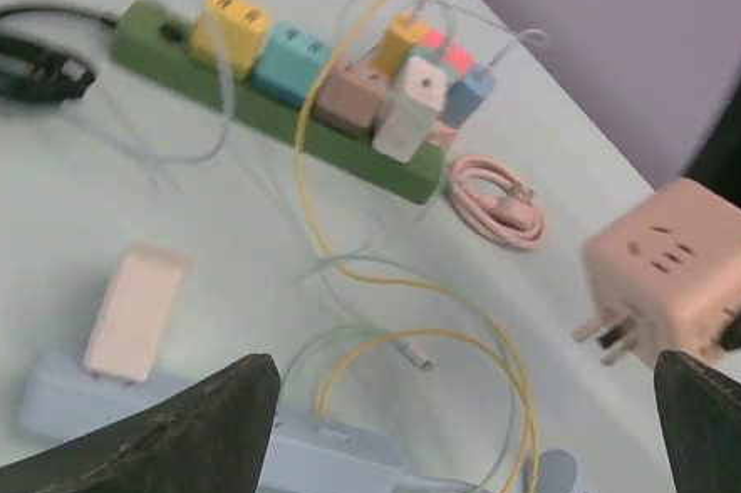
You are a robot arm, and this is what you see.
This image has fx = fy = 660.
Operator: What is the real-world size of the small beige adapter at column 134, row 314 at its longest? A rough figure will do. Tell me briefly.
Robot: 6 centimetres end to end.
Operator: More than 6 centimetres wide: is that true of the small beige adapter at column 134, row 314? Yes or no?
Robot: No
Operator: I want to know how far the green power strip at column 265, row 104 is from the camera. A rough figure will do. Tell me briefly.
Robot: 47 centimetres.
